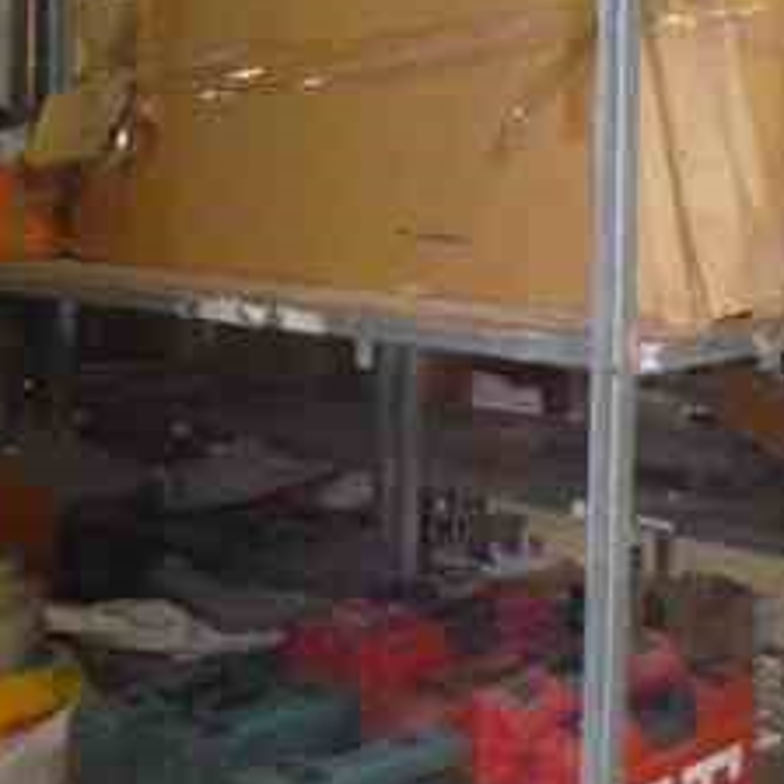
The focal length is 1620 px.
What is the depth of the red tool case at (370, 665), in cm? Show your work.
Edges: (287, 661), (455, 661)
Real span ≈ 34.6 cm
Span in pixels = 455 − 287 = 168 px
Depth = focal length × real span ÷ span in pixels = 1620 × 34.6 ÷ 168 = 333.6 cm
